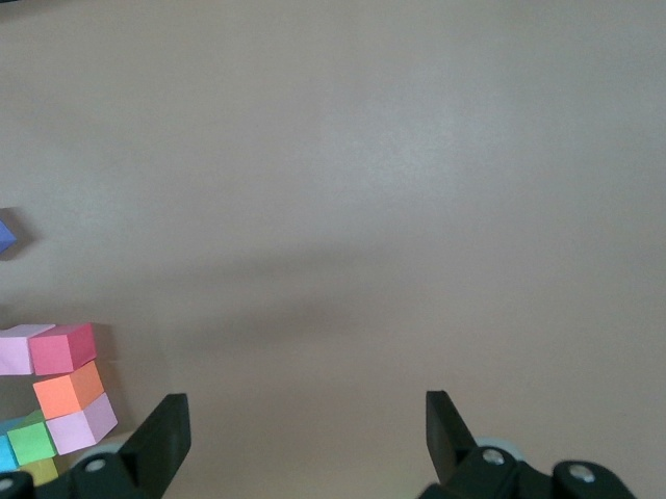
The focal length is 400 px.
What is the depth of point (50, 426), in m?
0.618
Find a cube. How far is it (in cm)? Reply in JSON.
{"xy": [58, 350], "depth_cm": 59.9}
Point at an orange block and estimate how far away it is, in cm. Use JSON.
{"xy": [63, 395], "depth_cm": 60.9}
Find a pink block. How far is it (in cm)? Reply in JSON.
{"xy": [17, 335], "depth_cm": 61.2}
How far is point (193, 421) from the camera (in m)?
0.674
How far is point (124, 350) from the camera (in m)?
0.662
